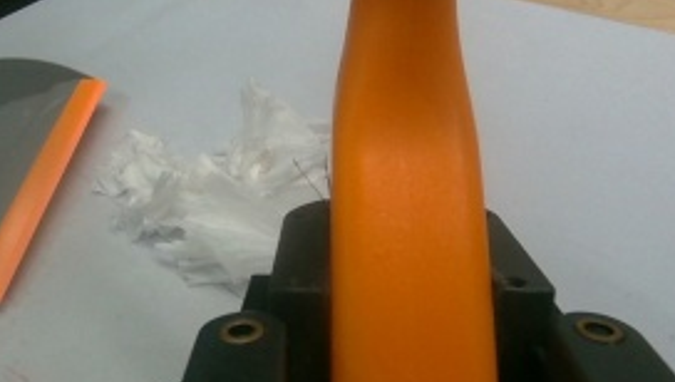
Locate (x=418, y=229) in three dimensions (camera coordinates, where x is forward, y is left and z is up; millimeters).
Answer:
(79, -12, -6)

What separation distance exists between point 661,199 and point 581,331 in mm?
207

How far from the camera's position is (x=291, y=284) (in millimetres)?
79

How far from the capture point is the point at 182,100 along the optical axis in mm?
366

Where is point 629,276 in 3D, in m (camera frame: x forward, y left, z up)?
(0.217, -0.119, -0.035)

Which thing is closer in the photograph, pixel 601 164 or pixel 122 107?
pixel 601 164

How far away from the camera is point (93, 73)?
16.21 inches

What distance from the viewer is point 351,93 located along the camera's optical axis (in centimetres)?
9.0

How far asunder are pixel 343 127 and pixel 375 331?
33 millimetres

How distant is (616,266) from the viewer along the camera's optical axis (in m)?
0.221

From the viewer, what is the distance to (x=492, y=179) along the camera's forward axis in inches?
10.66

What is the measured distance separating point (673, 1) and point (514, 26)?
13.4 centimetres

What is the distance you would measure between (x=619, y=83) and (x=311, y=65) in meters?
0.192

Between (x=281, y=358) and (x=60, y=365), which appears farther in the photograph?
(x=60, y=365)

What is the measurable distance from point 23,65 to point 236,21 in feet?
0.540

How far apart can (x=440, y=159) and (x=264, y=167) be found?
0.600ft

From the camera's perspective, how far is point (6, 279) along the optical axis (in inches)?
10.21

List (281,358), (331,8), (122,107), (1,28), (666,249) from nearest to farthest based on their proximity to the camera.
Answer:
(281,358) < (666,249) < (122,107) < (331,8) < (1,28)

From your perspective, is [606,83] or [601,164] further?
[606,83]

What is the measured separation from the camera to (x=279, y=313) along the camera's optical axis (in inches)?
3.07

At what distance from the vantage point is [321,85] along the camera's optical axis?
0.354 metres

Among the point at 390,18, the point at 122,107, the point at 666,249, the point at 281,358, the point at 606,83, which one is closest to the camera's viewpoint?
the point at 281,358

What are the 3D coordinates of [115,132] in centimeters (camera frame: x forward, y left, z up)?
(35.0, 14.3, 3.7)
